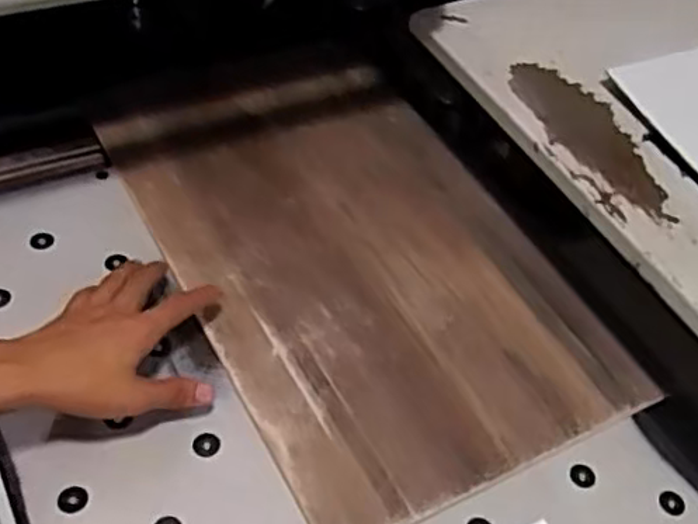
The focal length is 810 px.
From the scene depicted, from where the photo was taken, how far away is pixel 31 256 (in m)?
0.724

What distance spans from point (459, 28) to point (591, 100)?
153 mm

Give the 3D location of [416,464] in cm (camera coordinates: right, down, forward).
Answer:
(5.2, 15.4, 61.4)

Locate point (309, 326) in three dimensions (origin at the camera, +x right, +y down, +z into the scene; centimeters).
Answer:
(-3.3, 5.6, 69.3)

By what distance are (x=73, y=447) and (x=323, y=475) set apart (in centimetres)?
18.5

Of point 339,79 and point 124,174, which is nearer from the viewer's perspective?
point 124,174

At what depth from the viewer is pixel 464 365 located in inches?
26.74

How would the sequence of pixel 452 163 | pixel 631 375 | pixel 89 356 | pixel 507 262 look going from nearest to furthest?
pixel 89 356 < pixel 631 375 < pixel 507 262 < pixel 452 163

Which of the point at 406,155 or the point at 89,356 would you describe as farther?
the point at 406,155

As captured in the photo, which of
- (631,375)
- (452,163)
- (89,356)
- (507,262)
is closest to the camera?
(89,356)

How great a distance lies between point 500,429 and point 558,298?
15.8 cm

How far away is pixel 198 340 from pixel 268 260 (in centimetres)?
10.6

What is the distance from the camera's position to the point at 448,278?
0.737 meters

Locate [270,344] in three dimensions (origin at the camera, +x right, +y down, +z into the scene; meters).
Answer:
(-0.065, 0.070, 0.679)

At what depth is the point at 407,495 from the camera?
0.599 metres

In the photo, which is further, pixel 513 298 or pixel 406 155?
pixel 406 155

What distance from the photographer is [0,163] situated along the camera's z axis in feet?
2.661

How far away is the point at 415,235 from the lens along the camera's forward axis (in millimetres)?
769

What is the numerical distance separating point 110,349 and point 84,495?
111 mm

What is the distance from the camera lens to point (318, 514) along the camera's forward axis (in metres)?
0.584

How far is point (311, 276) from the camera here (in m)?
0.732

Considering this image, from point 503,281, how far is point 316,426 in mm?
231

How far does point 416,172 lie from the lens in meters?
0.833
